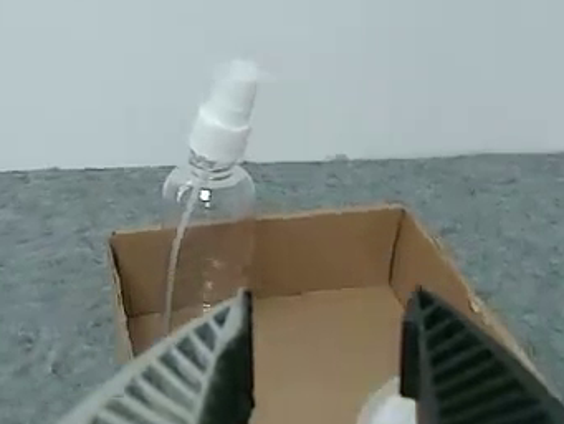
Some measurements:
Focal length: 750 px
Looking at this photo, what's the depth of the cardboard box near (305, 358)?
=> 39.8 centimetres
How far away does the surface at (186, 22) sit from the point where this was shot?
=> 50.2 centimetres
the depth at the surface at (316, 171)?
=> 56.0 centimetres
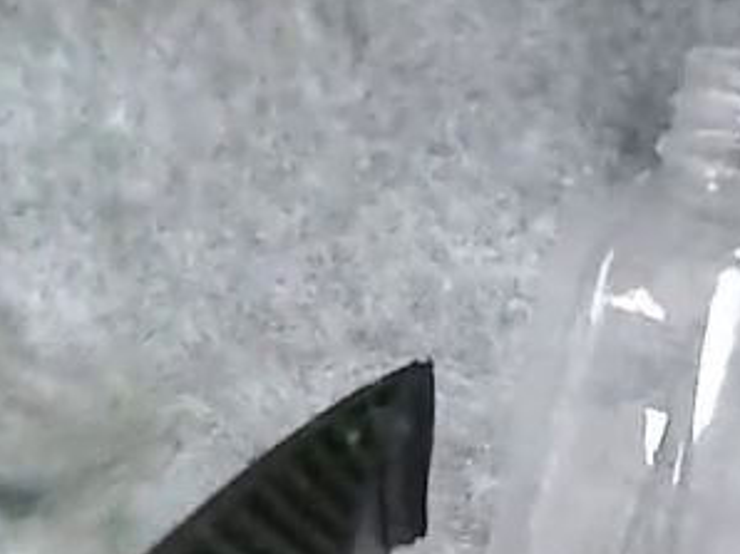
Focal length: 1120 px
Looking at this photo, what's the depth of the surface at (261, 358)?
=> 16.8 centimetres
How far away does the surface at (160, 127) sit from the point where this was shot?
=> 15.9 centimetres
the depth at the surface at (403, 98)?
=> 15.3 centimetres
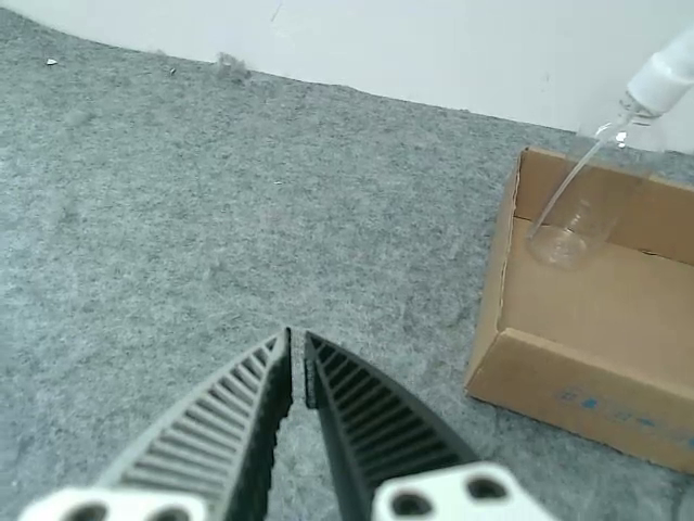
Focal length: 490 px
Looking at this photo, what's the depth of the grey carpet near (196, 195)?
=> 32.5 centimetres
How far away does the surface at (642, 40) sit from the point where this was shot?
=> 38.3 centimetres
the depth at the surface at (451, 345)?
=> 27.5 centimetres
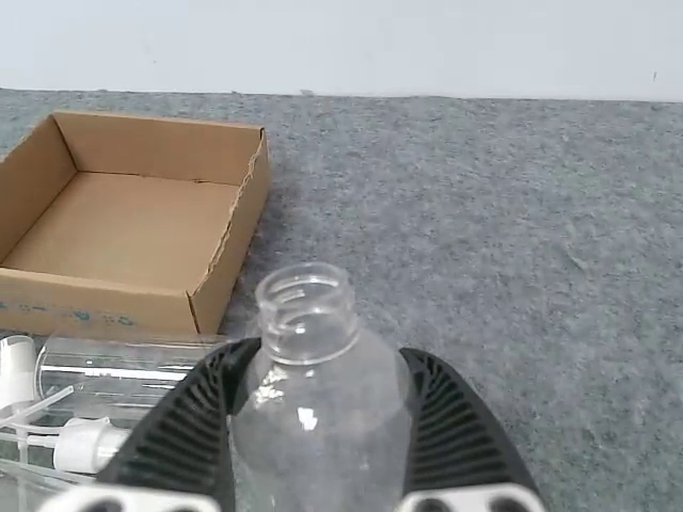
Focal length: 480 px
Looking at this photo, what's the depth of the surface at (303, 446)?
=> 10.6 centimetres
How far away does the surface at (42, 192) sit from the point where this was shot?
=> 34.6 centimetres
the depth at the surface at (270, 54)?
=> 44.8 centimetres
